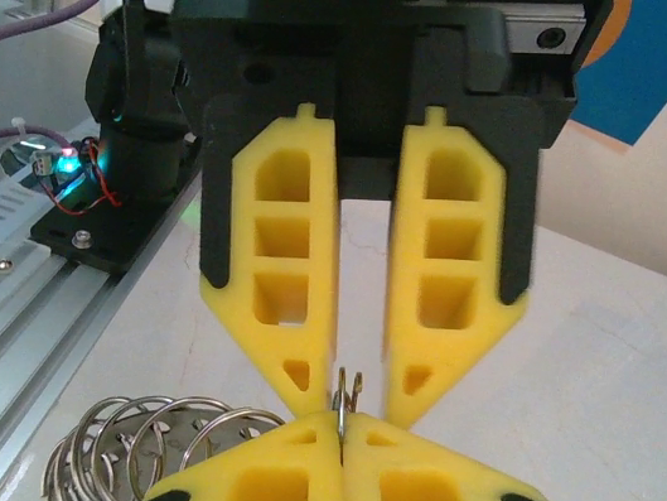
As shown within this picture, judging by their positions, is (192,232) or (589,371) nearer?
(192,232)

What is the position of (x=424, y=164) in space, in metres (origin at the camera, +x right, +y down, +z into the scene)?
(0.017, -0.016, 0.094)

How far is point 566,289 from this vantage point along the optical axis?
0.56 meters

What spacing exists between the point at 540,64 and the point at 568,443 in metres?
0.34

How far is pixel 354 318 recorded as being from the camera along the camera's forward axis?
0.40 metres

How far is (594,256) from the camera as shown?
2.175ft

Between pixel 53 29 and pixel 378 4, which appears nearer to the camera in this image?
pixel 378 4

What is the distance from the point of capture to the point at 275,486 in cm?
7.2

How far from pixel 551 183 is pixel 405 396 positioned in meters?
0.70

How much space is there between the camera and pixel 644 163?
2.225 feet

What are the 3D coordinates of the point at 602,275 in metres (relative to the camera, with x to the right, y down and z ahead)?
(0.342, 0.032, 0.625)

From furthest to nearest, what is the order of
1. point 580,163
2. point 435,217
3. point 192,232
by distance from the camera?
point 580,163, point 192,232, point 435,217

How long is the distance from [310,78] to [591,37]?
0.07 m

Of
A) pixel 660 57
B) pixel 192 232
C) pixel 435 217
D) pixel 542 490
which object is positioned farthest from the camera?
pixel 660 57

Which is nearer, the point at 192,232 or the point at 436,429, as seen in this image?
the point at 436,429

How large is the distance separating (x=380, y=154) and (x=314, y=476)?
91mm

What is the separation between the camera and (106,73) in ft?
1.05

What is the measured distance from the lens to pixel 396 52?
10.4 cm

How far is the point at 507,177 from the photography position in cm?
9.4

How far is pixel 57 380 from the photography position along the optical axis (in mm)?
273

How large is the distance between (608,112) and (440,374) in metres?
0.68

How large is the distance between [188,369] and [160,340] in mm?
28

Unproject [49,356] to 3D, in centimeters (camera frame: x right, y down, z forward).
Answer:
(-16.3, 6.1, 28.2)
